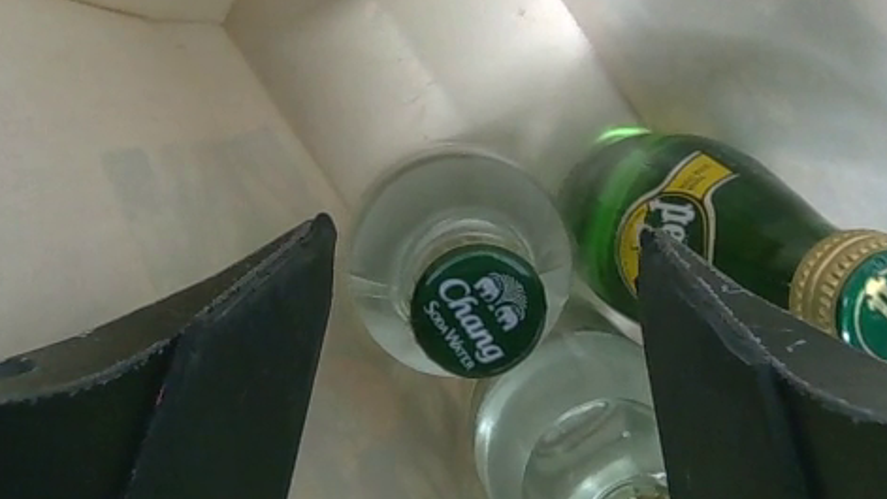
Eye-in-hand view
The Perrier seen at (869, 289) sits toward which compass direction, east or west, if this photo was taken with the camera level and looking north?
East

If the wrist camera rolled 180 degrees about its lens axis, on which side of the Chang bottle seen at (460, 243) would the Perrier seen at (869, 289) appear, right or left?
Left

